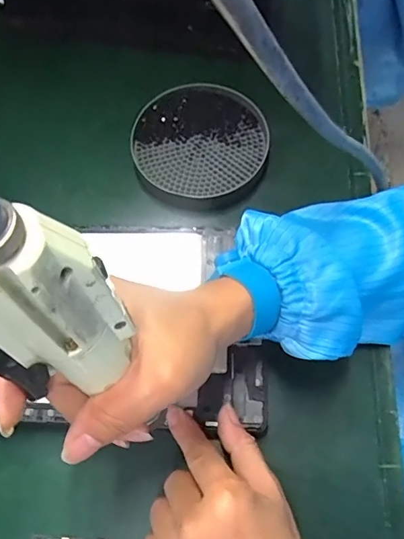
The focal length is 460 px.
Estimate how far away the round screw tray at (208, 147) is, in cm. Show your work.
Edge pixels: (129, 147), (270, 147)
Real size: about 12.1 cm
Size in pixels = 270 - 129 = 141 px
Distance = focal length * real size / size in pixels = 460 * 12.1 / 141 = 39.5 cm
